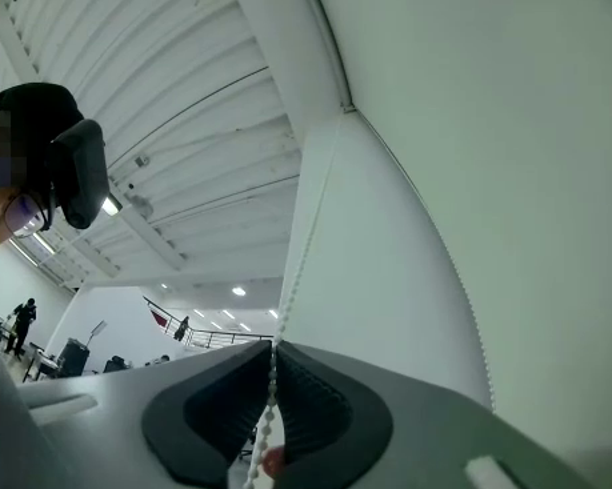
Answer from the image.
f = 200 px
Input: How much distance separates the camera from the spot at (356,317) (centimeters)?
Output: ~20.5 cm
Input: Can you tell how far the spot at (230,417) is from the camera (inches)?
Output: ~2.6 in
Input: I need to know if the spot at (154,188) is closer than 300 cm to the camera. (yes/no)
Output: yes
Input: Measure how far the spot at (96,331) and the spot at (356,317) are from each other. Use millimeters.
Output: ~5070 mm
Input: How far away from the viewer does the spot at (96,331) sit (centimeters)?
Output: ~254.1 cm
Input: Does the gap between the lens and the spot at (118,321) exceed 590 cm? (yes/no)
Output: no
